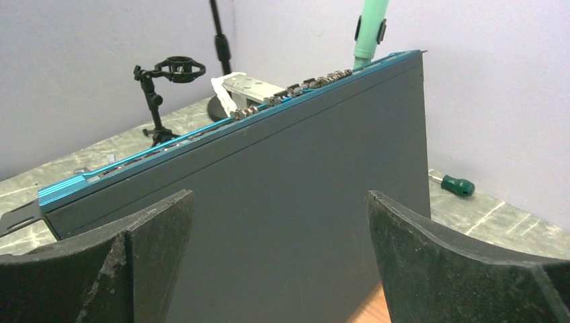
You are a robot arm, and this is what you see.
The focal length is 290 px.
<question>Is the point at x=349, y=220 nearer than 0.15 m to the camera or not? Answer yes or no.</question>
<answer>No</answer>
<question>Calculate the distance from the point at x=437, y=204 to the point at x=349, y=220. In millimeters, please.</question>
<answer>~330 mm</answer>
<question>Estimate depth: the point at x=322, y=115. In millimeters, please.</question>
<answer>~288 mm</answer>
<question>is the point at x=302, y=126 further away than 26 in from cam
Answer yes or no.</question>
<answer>No</answer>
